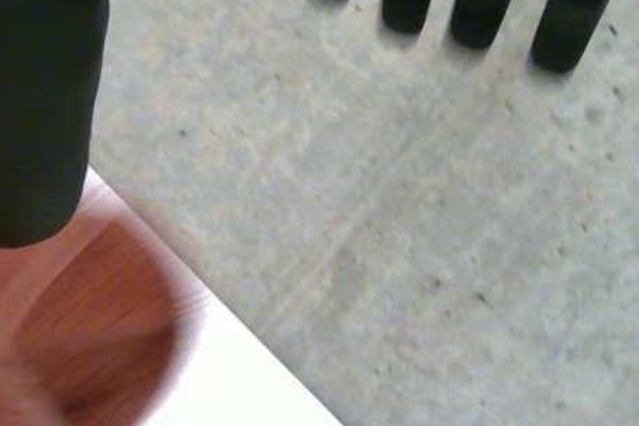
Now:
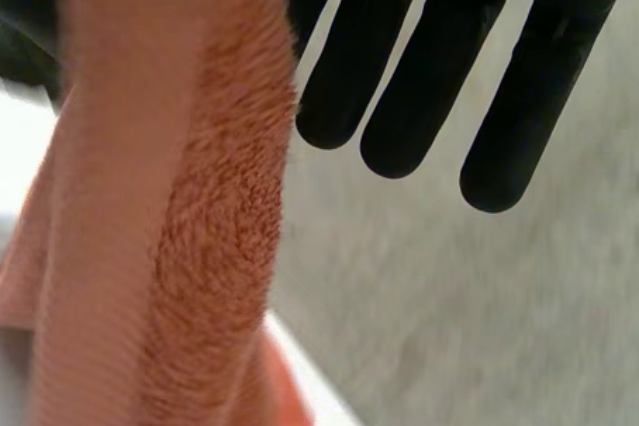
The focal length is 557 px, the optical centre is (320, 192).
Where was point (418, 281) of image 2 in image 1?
[352, 176]
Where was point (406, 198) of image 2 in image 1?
[330, 77]
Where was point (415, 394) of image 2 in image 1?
[356, 316]
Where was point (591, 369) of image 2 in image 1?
[575, 253]
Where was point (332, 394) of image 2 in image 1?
[246, 332]
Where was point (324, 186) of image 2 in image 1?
[223, 73]
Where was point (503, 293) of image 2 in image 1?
[460, 176]
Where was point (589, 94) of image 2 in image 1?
out of view
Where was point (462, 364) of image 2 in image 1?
[414, 271]
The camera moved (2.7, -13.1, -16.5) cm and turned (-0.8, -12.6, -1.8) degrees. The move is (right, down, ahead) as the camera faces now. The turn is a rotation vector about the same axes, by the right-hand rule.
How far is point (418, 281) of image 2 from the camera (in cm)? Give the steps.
Same point in image 1: (352, 176)
Lens distortion: small
With the camera's turn undone = (352, 176) rotated by (0.8, 12.6, 1.8) degrees = (479, 170)
Disparity in y = 170 - 281 = -111 px
Pixels from centre = 170 - 192 = -22 px
Depth = (focal length × move down - pixels from centre × move ahead) / disparity = (557 × (-13.1) - (-22) × (-16.5)) / (-111) = (-7296.7 - 363) / (-111) = -7659.7 / (-111) = 69.0 cm
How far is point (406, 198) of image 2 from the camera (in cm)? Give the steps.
Same point in image 1: (330, 77)
Lens distortion: small
With the camera's turn undone = (330, 77) rotated by (0.8, 12.6, 1.8) degrees = (459, 68)
Disparity in y = 68 - 198 = -130 px
Pixels from centre = 68 - 192 = -124 px
Depth = (focal length × move down - pixels from centre × move ahead) / disparity = (557 × (-13.1) - (-124) × (-16.5)) / (-130) = (-7296.7 - 2046) / (-130) = -9342.7 / (-130) = 71.9 cm
